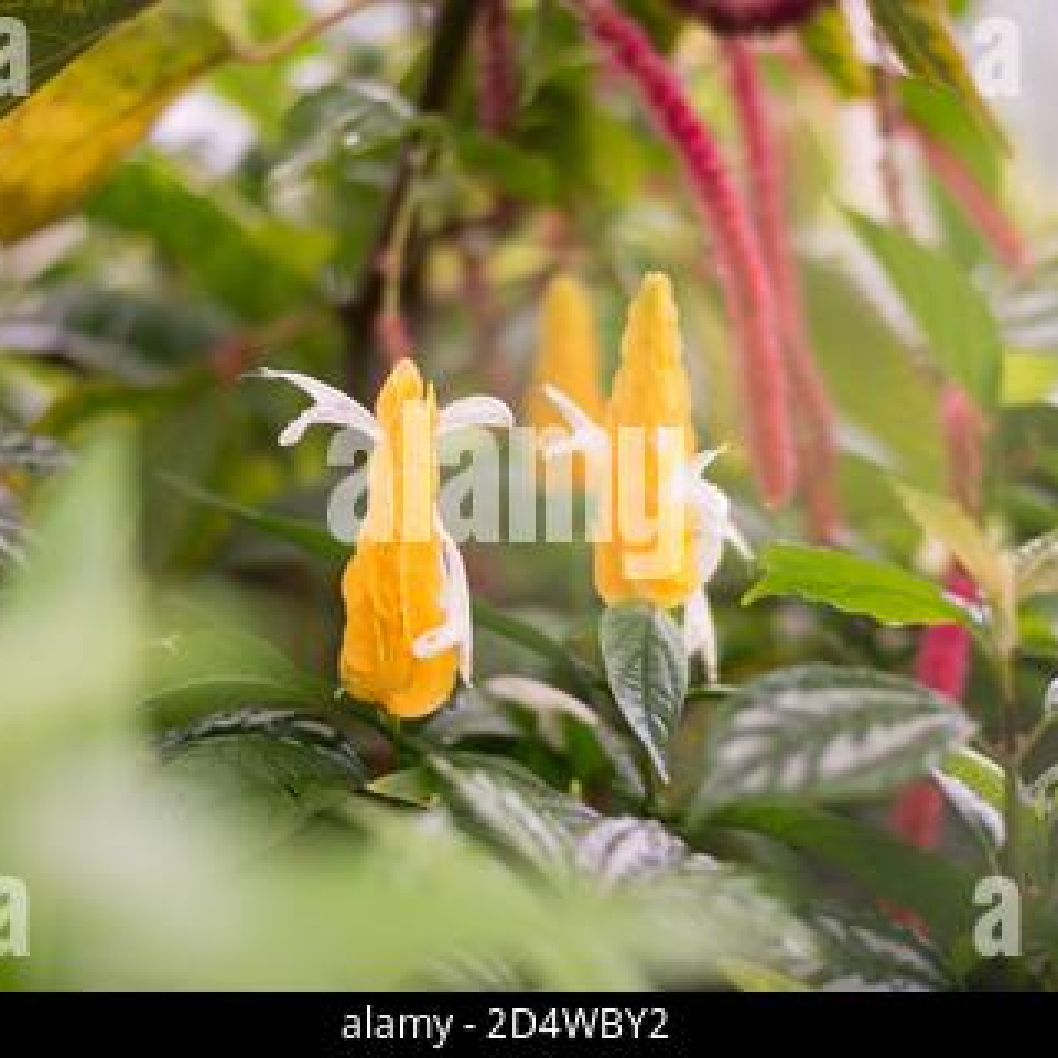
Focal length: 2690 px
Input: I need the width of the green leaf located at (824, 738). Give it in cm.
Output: 3.3 cm
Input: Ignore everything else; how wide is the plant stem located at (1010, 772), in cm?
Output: 0.5 cm
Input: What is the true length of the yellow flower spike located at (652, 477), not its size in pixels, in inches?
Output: 4.6 in
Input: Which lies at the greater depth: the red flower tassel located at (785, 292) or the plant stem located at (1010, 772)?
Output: the red flower tassel
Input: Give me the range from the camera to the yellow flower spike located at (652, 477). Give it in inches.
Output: 30.9 in
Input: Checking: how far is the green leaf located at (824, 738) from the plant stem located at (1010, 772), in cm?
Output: 8.5 cm
